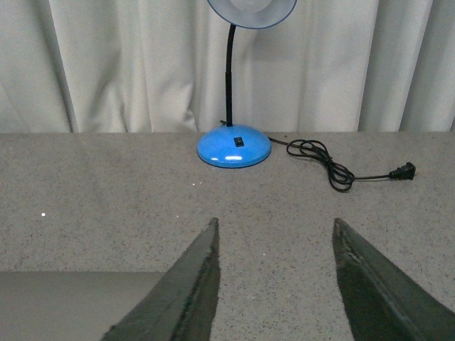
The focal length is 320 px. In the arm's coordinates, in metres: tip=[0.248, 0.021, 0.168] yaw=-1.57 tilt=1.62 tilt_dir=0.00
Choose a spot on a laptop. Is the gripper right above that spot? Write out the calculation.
Laptop: at (62, 302)
Going straight down, the gripper lands: below the image
Offset right in the image ≈ -0.205 m
Offset up in the image ≈ 0.140 m
Image right, in the arm's axes = (cos(yaw), sin(yaw)) = (cos(-1.57), sin(-1.57)) = (0.001, -1.000)
Image up, in the arm's axes = (-sin(yaw), cos(yaw)) = (1.000, 0.001)
Move = offset right × image right + offset up × image up = -0.205 × (0.001, -1.000) + 0.140 × (1.000, 0.001) = (0.140, 0.205) m
Target = tip + move = (0.248, 0.021) + (0.140, 0.205) = (0.388, 0.226) m
Length of the move = √(0.140² + 0.205²) = 0.248 m
Lined up (within 0.02 m)? 0.248 ≥ 0.02, so no
